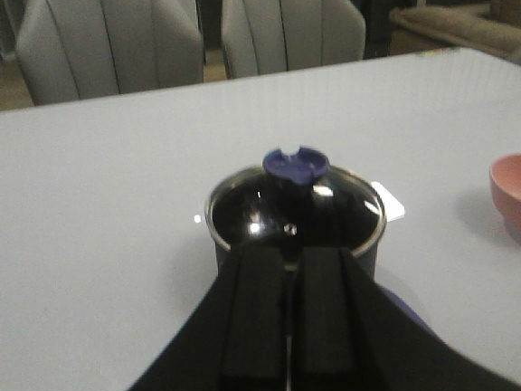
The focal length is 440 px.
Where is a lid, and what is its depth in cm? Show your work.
Location: (246, 207)
Endpoints: (205, 211), (379, 197)
Size in the image = √((379 - 205)² + (211 - 197)²) = 175 px
True size ≈ 16.7 cm
Depth = focal length · true size / size in the image = 440 · 16.7 / 175 = 42.0 cm
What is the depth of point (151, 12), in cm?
125.8
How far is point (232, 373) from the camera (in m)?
0.071
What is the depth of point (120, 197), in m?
0.593
